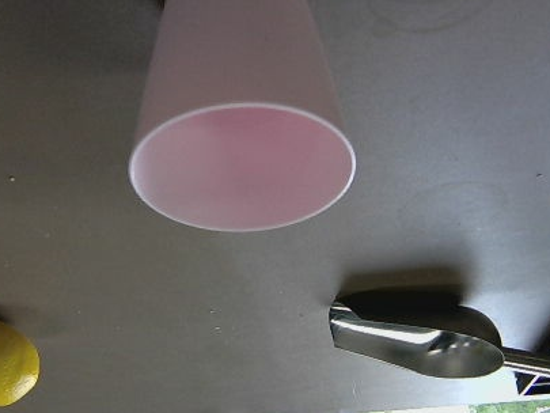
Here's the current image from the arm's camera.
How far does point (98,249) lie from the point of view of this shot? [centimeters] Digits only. 42.8
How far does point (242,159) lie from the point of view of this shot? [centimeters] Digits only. 24.7
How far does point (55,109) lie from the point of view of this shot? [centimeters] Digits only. 30.4
